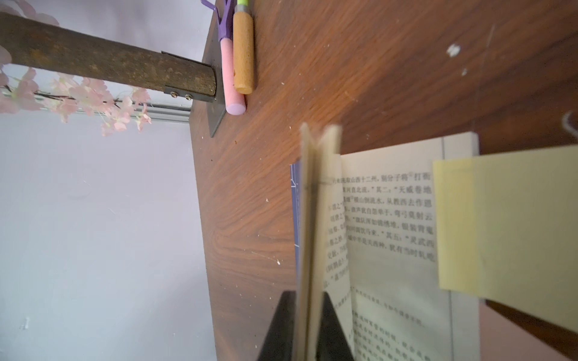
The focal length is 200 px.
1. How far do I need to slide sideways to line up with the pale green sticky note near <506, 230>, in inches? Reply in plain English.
To line the gripper up with the pale green sticky note near <506, 230>, it needs to move 3.2 inches right.
